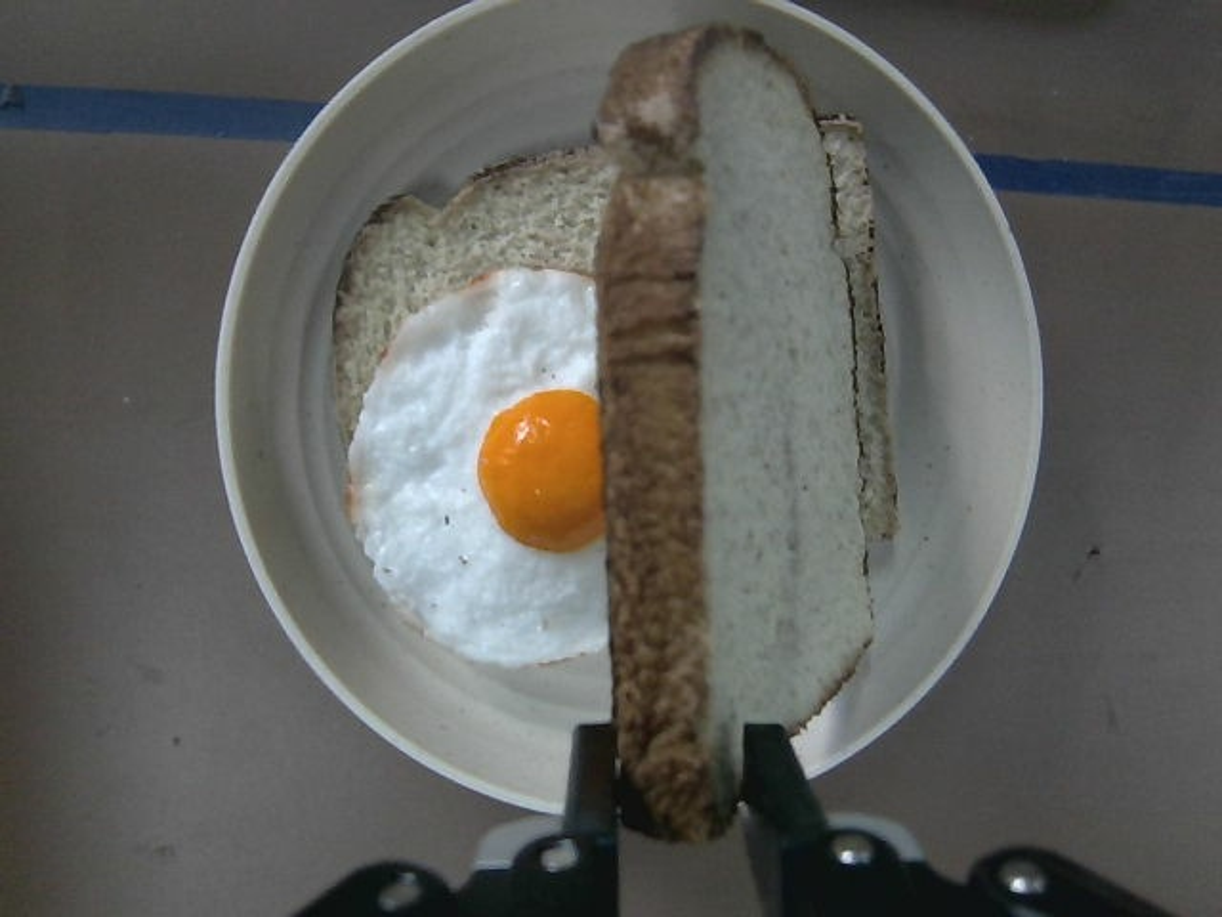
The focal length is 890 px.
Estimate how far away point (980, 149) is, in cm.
24.9
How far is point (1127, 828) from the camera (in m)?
0.271
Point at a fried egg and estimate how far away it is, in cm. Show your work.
Location: (478, 444)
Opposite edges: (468, 286), (481, 661)
Span in pixels = √((481 − 468)² + (661 − 286)²) = 375 px
Actual span ≈ 8.6 cm
Depth = focal length × actual span ÷ span in pixels = 890 × 8.6 ÷ 375 = 20.4 cm
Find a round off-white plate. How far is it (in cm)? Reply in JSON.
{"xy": [499, 81], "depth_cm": 20.5}
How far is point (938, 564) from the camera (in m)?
0.238
